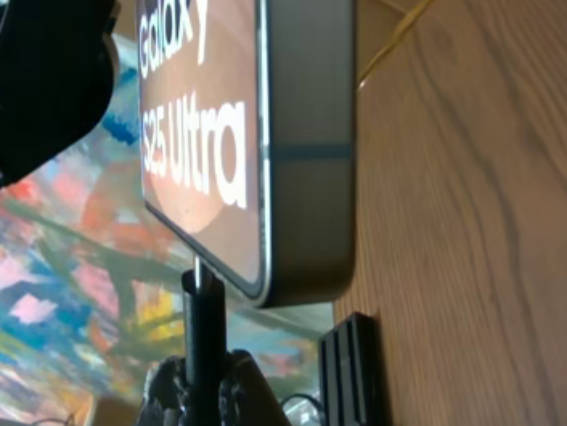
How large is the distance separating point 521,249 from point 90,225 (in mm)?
778

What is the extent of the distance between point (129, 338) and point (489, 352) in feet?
3.281

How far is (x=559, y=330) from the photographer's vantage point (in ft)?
1.119

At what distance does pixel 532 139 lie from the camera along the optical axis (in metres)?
0.420

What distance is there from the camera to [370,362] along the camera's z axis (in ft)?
1.518

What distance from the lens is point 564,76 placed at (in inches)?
16.42

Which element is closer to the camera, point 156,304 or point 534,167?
point 534,167

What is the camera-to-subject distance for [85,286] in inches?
42.75

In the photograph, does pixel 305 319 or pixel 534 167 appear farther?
pixel 305 319

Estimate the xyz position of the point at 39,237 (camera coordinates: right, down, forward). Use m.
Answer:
(-0.492, 0.049, 0.986)

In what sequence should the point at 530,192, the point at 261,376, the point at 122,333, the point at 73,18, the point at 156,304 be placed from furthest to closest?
the point at 122,333
the point at 156,304
the point at 530,192
the point at 73,18
the point at 261,376

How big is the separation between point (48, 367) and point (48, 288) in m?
0.361

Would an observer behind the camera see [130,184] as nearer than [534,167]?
No

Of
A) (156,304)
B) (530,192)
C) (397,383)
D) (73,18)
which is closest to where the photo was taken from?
(73,18)

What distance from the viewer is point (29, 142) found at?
19.2 centimetres

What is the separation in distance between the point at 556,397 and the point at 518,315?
0.188ft

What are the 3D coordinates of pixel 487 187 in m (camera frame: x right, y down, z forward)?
(0.156, -0.021, 0.441)

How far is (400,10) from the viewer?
658mm

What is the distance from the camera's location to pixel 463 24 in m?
0.562

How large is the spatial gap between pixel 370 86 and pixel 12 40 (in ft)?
1.864

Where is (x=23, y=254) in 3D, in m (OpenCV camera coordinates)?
(-0.547, 0.089, 1.023)

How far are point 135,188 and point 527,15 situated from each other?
0.630 m

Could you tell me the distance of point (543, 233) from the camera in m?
0.378
